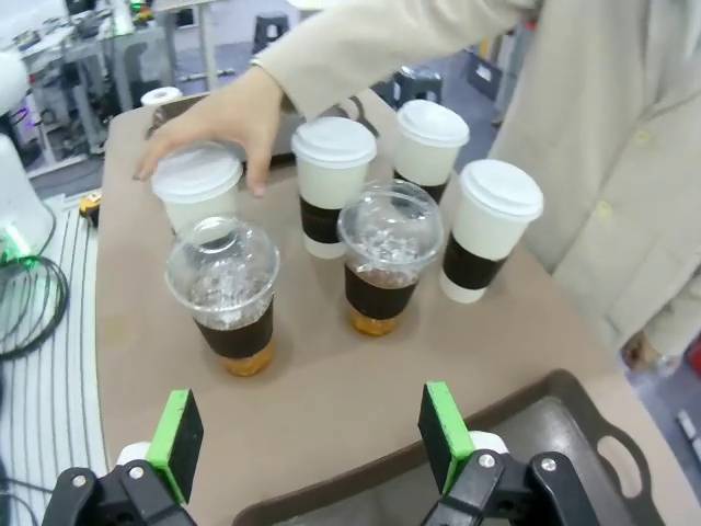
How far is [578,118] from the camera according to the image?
44.0cm

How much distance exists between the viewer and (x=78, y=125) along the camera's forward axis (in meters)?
2.240

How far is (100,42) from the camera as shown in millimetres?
1580

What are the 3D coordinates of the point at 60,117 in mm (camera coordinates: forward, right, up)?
(2174, -2116, 1129)

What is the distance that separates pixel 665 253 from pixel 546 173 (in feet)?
0.701

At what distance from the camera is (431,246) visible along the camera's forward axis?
32.4 cm

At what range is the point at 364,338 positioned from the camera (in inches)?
17.17

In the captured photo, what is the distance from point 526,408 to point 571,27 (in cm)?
47.6

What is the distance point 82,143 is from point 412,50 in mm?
2601

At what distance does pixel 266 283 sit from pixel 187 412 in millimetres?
184

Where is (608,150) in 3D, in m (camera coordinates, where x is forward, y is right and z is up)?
(0.424, 0.336, 0.159)

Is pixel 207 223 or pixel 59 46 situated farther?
pixel 59 46

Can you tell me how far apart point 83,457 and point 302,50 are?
58.5 centimetres

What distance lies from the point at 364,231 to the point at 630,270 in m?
0.394

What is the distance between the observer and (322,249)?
0.496 meters

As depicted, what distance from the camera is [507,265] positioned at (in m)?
0.530

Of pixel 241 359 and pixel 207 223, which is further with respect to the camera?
pixel 241 359

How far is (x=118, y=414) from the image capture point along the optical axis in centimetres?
34.4

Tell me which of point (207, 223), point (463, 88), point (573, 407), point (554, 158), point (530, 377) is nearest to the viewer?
point (207, 223)

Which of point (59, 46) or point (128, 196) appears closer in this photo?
point (128, 196)

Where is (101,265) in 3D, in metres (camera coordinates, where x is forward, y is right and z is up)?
(0.466, -0.340, 0.010)

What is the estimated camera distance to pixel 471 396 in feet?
1.311

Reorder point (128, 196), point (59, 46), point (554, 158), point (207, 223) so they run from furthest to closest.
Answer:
point (59, 46)
point (128, 196)
point (554, 158)
point (207, 223)
